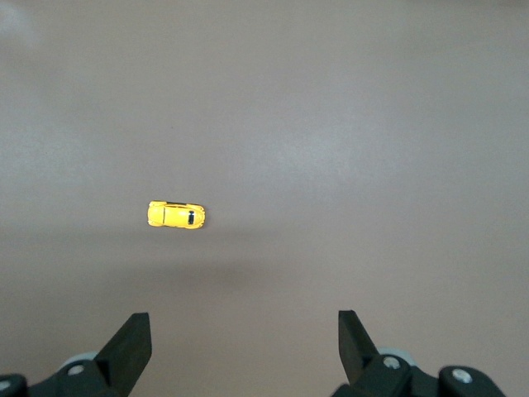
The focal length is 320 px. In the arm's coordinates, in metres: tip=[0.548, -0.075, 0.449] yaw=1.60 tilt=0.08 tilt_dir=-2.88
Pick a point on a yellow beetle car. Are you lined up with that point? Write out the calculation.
Yellow beetle car: at (169, 214)
Where the gripper would land: (263, 222)
Offset right in the picture ≈ -0.167 m
Offset up in the picture ≈ 0.020 m
Picture right, in the arm's axes = (cos(yaw), sin(yaw)) = (cos(1.60), sin(1.60)) = (-0.029, 1.000)
Picture up, in the arm's axes = (-sin(yaw), cos(yaw)) = (-1.000, -0.029)
Move = offset right × picture right + offset up × picture up = -0.167 × (-0.029, 1.000) + 0.020 × (-1.000, -0.029) = (-0.015, -0.168) m
New position = tip + move = (0.548, -0.075) + (-0.015, -0.168) = (0.533, -0.243) m
Distance to move = √((-0.015)² + (-0.168)²) = 0.169 m
Lined up (within 0.02 m)? 0.169 ≥ 0.02, so no
